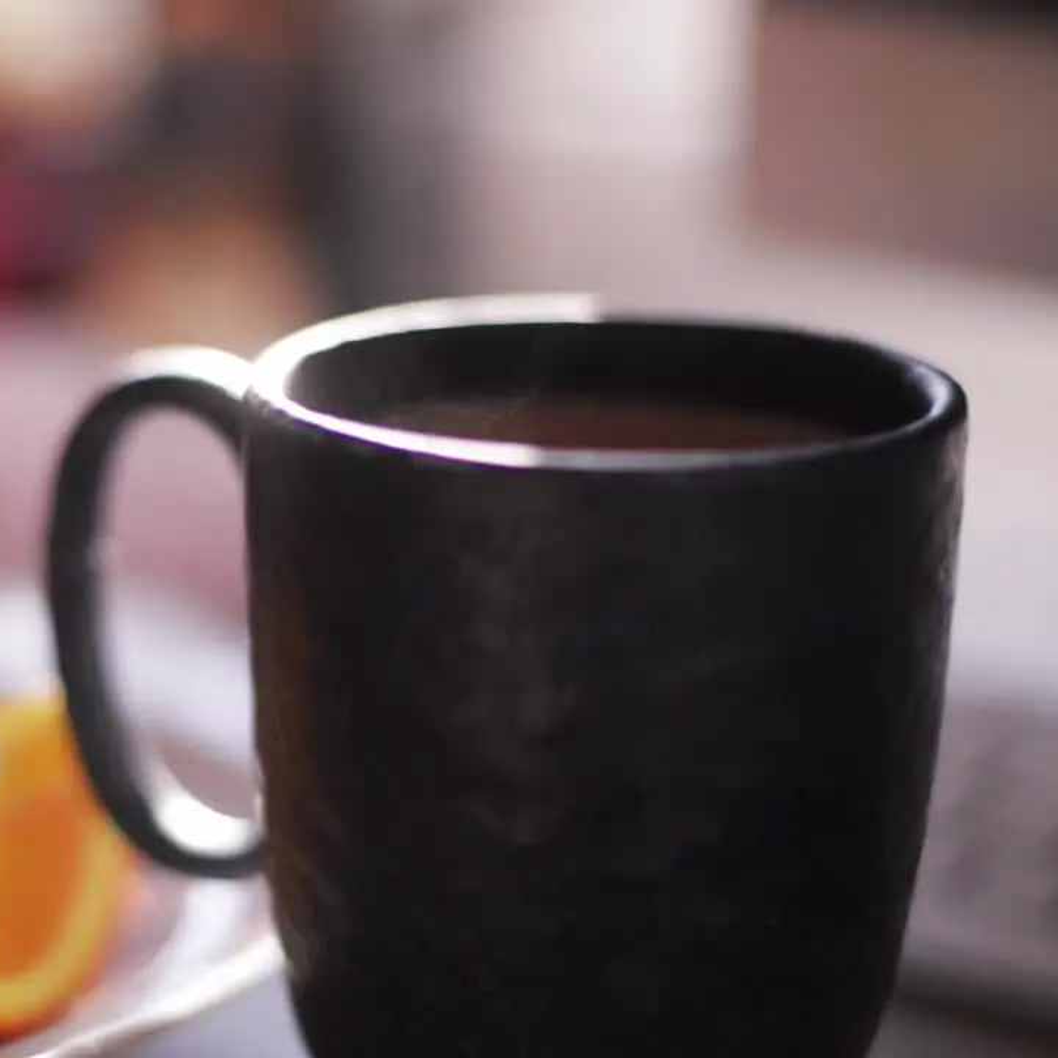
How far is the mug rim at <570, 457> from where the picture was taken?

~34.4 centimetres

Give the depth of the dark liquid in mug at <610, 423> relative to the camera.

~40.5 centimetres

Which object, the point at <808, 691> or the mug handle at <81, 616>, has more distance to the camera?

the mug handle at <81, 616>

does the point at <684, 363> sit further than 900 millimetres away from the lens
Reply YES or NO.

NO

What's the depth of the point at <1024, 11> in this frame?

~53.1 centimetres

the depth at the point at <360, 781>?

~36.0 centimetres

